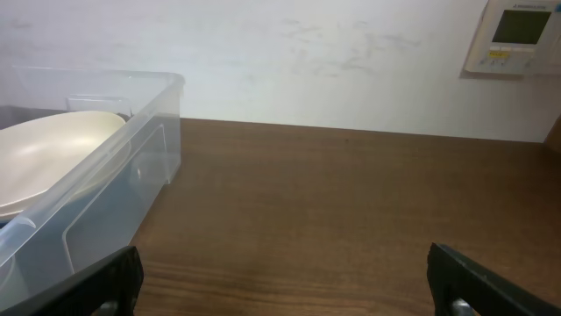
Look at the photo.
* **the container located at (76, 225) sideways correction:** left by 15 cm
* **sensor-to-container located at (76, 225) distance:** 21 cm
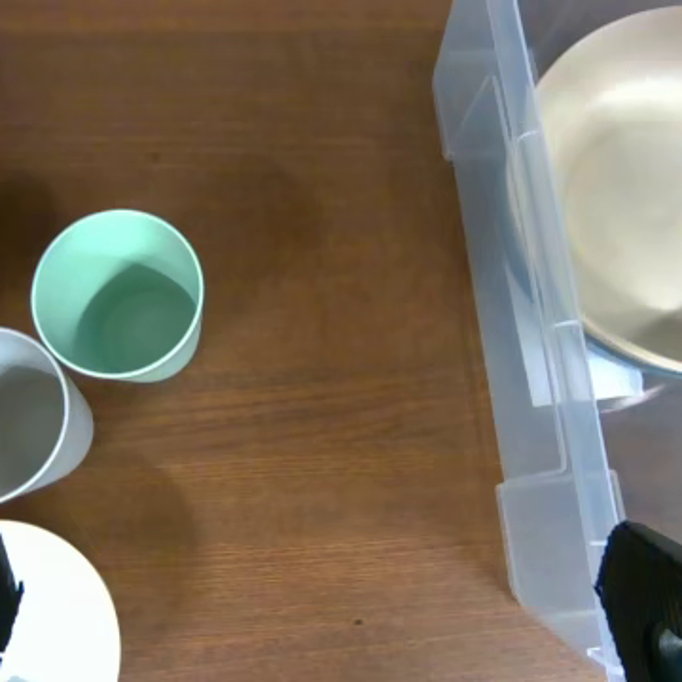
* **the white plate located at (61, 650) sideways correction:** left by 13 cm
* **sensor-to-white plate located at (61, 650) distance:** 31 cm
